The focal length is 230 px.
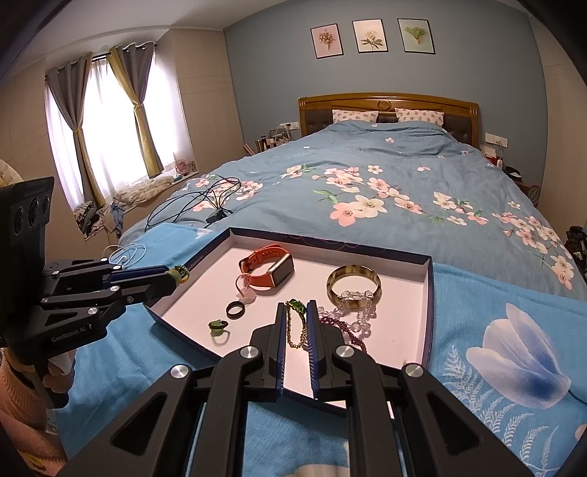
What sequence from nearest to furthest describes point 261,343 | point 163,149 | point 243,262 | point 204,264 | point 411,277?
point 261,343, point 411,277, point 243,262, point 204,264, point 163,149

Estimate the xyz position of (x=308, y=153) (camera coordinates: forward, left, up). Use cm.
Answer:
(103.7, -6.7, 49.7)

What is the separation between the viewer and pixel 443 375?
5.65 inches

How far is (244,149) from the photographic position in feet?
9.079

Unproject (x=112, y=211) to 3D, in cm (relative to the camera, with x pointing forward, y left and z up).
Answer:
(153.0, 166.8, 39.3)

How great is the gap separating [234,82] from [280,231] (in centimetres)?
285.1

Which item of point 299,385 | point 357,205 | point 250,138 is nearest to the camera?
point 299,385

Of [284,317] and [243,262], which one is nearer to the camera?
[284,317]

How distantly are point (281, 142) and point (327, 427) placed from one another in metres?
2.621

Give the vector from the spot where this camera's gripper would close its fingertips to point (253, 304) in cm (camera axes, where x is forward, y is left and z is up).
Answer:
(12.1, 4.8, -2.1)

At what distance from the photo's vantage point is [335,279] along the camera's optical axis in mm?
263

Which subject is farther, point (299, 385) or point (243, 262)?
point (243, 262)

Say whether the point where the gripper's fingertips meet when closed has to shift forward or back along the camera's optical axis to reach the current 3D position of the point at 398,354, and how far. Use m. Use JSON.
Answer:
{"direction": "forward", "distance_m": 0.044}

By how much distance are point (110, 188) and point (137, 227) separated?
5.190 feet

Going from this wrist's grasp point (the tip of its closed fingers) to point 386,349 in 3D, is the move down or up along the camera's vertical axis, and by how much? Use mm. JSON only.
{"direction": "down", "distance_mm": 50}

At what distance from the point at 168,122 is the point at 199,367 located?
2862 mm

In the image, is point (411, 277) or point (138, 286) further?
point (411, 277)

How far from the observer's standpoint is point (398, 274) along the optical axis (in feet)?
0.818

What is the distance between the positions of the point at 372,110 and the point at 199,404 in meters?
2.245

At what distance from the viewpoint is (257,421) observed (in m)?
0.143

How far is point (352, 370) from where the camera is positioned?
0.070m

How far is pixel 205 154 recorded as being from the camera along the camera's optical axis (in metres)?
2.282

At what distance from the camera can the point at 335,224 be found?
19.19 inches

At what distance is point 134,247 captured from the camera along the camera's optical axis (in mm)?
419

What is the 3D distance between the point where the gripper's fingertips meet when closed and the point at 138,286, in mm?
116

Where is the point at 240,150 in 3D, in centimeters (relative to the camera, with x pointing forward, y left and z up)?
(273.3, 72.0, 137.9)

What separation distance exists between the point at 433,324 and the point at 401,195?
58.4cm
